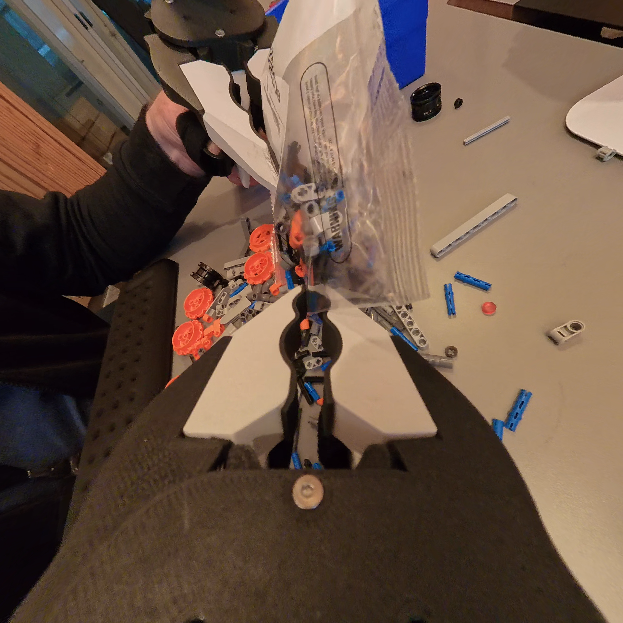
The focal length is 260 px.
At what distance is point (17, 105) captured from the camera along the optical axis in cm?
50.1

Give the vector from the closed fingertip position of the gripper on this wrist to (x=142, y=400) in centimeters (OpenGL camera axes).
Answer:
(-16.4, -10.2, -10.1)

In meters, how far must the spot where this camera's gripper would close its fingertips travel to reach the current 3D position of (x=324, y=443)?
0.111

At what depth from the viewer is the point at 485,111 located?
0.256m

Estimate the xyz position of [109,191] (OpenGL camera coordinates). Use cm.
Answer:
(-23.9, 14.1, -30.8)

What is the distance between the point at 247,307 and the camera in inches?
10.66

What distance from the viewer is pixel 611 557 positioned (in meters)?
0.112

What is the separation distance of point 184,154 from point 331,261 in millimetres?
264

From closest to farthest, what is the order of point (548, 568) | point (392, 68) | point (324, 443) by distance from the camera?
point (548, 568), point (324, 443), point (392, 68)

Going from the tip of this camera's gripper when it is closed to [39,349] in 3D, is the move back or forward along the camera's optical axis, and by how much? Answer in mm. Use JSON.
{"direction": "forward", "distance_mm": 135}

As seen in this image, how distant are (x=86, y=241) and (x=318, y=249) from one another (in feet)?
1.207

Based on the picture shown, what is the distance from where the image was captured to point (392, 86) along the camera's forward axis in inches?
3.31

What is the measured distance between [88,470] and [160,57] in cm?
33.4

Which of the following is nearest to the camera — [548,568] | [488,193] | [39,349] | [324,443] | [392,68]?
[548,568]

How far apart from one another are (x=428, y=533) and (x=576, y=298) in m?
0.187

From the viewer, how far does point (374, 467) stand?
56 mm

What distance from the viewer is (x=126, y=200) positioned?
1.015 ft

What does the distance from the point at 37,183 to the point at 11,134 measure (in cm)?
8.4

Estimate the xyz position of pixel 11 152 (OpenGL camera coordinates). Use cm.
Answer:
(-52.3, 27.8, -45.5)

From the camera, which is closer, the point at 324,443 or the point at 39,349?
the point at 324,443

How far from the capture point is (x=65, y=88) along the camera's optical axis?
10.002ft

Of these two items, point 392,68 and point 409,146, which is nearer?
point 409,146

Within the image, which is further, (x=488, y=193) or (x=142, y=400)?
(x=142, y=400)

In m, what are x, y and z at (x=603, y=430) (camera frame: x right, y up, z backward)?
(0.145, -0.059, -0.130)

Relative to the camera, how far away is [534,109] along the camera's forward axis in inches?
9.11

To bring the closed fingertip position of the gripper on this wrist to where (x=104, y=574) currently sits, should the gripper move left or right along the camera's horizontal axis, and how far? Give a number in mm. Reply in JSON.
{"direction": "left", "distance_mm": 32}
